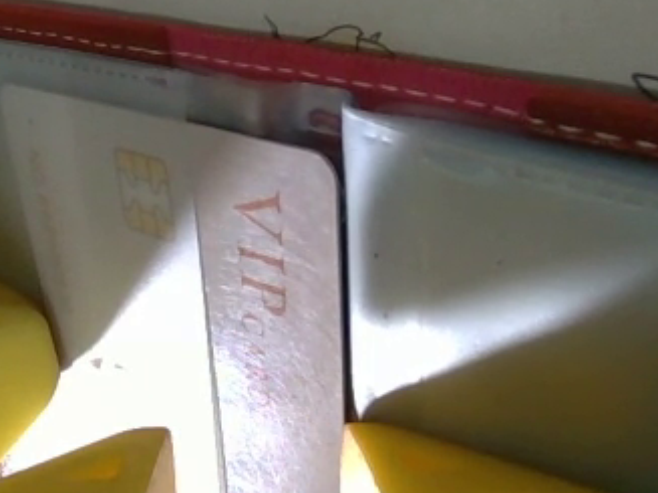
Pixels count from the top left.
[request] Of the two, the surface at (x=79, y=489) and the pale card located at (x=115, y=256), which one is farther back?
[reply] the pale card located at (x=115, y=256)
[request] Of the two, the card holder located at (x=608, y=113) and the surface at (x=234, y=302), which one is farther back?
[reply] the surface at (x=234, y=302)
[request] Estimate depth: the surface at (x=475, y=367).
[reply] 8.5 cm
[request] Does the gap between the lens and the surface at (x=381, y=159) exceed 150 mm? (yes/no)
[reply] no
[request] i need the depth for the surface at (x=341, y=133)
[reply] 8.1 cm
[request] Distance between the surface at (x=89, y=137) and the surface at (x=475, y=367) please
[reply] 5.6 cm
